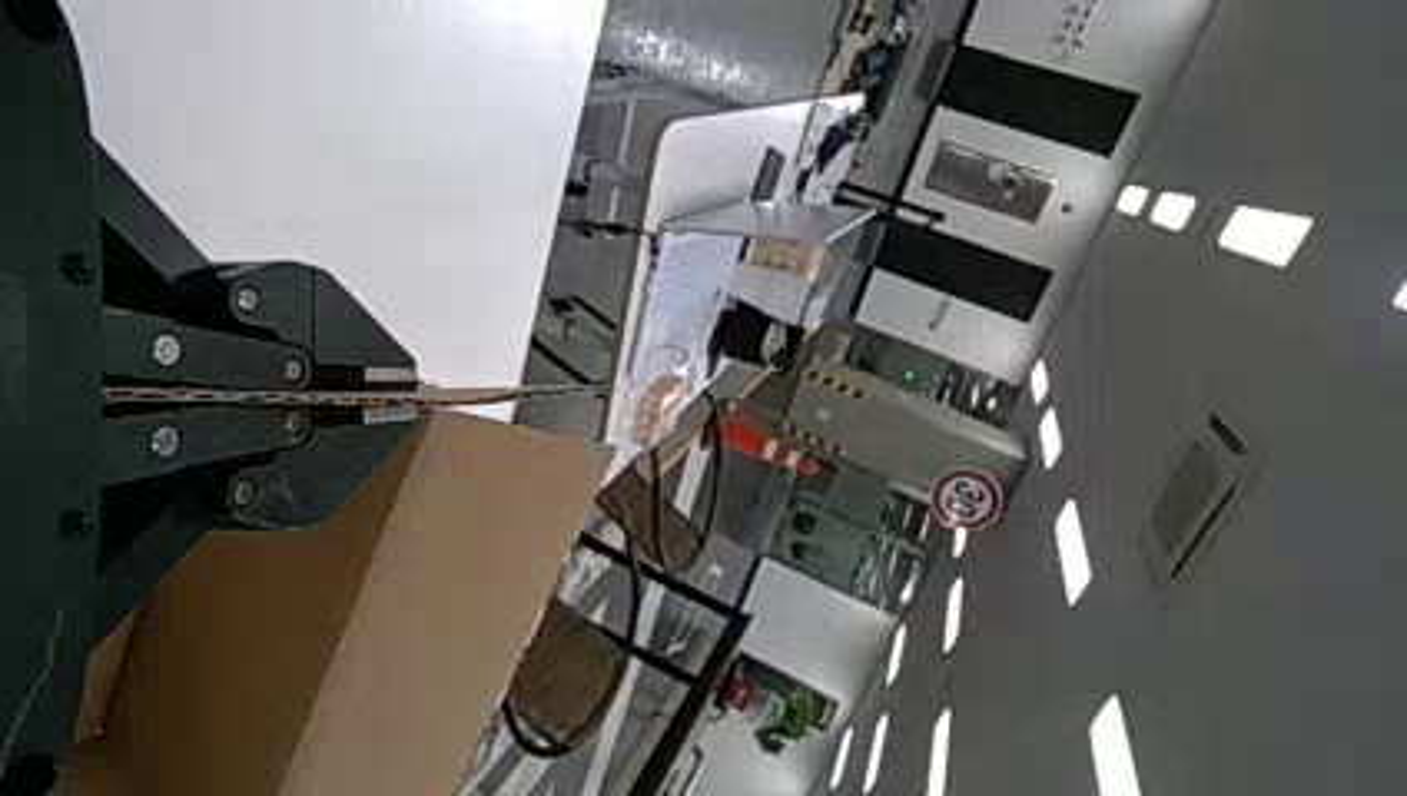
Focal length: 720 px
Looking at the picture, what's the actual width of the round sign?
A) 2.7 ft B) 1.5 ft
B
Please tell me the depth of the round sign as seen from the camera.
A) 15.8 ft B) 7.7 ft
A
